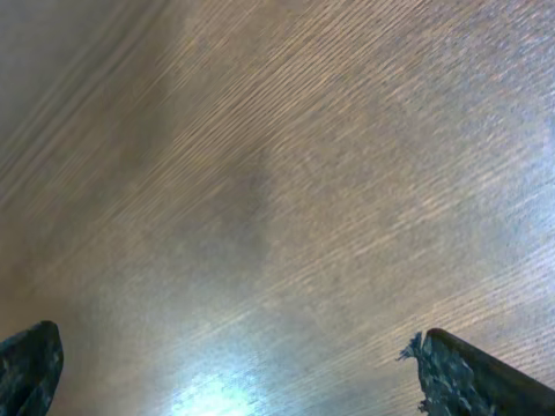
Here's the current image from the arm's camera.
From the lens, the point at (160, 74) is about 23 cm away.
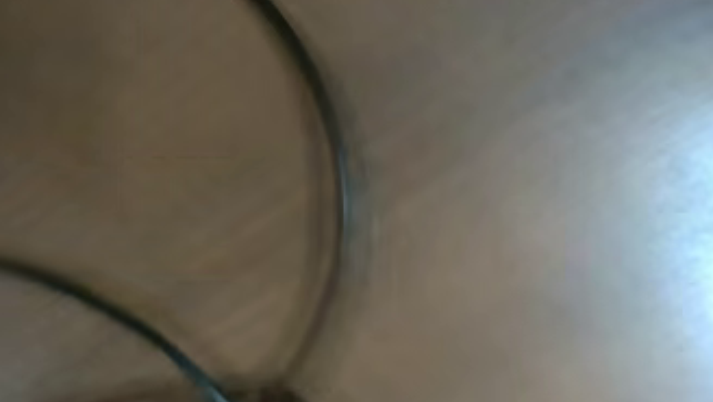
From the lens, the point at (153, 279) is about 19 cm away.
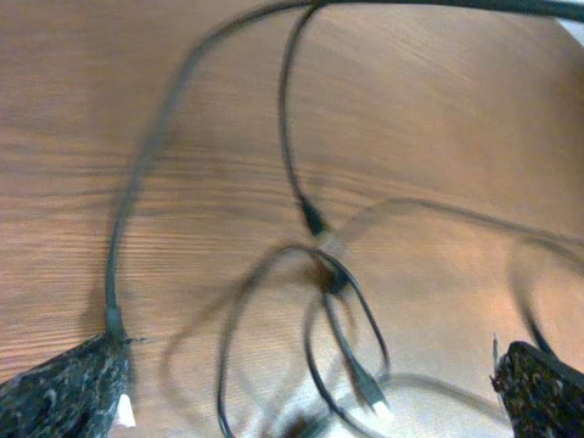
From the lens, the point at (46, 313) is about 17 cm away.
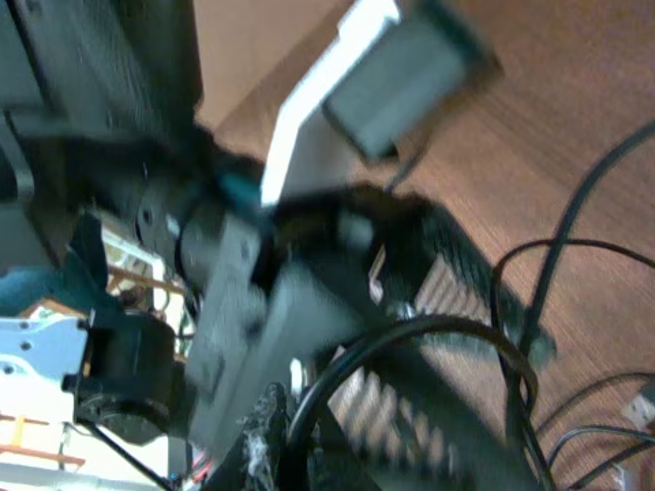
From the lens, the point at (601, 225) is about 31 cm away.
